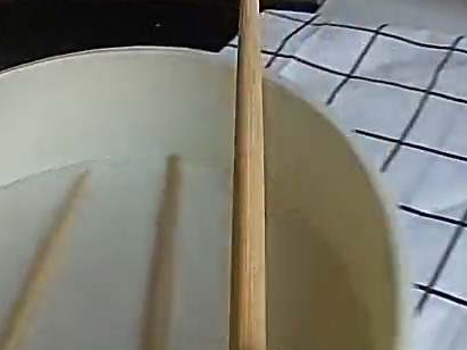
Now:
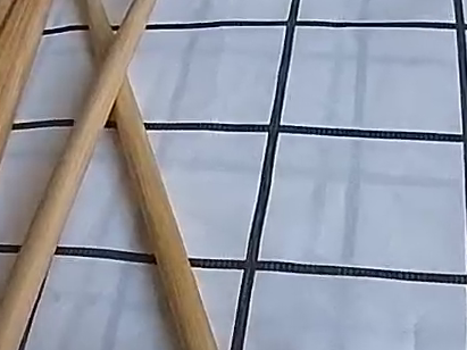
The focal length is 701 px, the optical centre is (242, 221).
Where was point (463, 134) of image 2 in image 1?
out of view
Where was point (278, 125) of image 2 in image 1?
out of view
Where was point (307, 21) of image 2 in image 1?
out of view
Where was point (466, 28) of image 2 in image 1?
out of view
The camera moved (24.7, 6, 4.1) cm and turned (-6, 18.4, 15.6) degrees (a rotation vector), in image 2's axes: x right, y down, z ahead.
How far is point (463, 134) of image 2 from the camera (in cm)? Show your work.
In image 1: out of view, so can't triangulate
Depth: about 16.1 cm
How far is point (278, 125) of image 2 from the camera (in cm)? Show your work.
In image 1: out of view, so can't triangulate
Depth: about 17.0 cm
